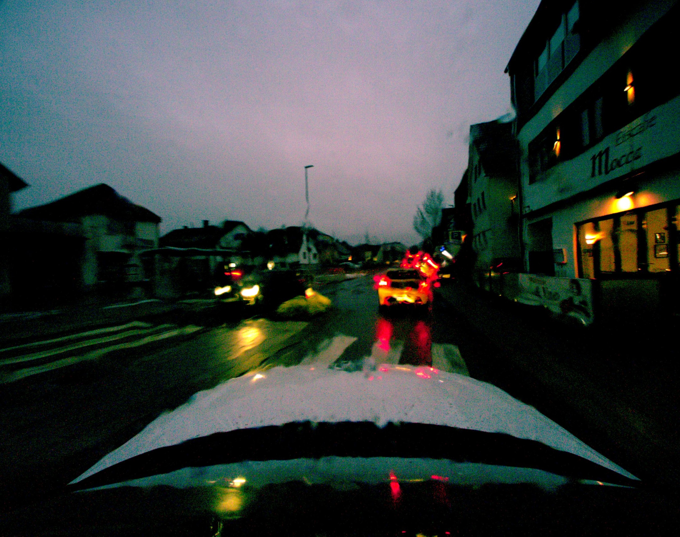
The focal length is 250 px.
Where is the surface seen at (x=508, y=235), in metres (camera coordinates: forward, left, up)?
(16.21, -10.39, 1.95)

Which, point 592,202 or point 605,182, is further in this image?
point 592,202

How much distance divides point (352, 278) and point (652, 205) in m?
20.7

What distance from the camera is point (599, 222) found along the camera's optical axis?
7383 mm

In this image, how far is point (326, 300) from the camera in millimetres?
8241

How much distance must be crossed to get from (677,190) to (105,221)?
30169 mm

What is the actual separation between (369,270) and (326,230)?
27.6 metres

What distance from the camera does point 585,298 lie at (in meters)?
4.60

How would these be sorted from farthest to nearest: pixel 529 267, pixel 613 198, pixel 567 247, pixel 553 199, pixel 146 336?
pixel 529 267 > pixel 553 199 > pixel 567 247 > pixel 613 198 > pixel 146 336

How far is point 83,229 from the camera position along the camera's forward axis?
1926cm

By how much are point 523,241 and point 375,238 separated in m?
37.0

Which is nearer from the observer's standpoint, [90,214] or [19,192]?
[19,192]

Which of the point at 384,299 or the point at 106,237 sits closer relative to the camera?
the point at 384,299

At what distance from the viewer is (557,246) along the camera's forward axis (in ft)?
30.1

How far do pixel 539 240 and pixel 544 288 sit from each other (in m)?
6.65

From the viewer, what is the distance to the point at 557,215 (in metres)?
9.09

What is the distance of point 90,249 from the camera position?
19.5 meters

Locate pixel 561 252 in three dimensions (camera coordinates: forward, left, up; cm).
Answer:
(895, -762, 49)

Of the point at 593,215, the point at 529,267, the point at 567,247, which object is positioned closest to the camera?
the point at 593,215

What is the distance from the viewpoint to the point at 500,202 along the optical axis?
642 inches

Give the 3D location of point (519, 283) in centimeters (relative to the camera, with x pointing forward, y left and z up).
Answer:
(717, -494, -46)

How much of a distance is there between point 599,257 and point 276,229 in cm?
5196

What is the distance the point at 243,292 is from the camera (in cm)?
899
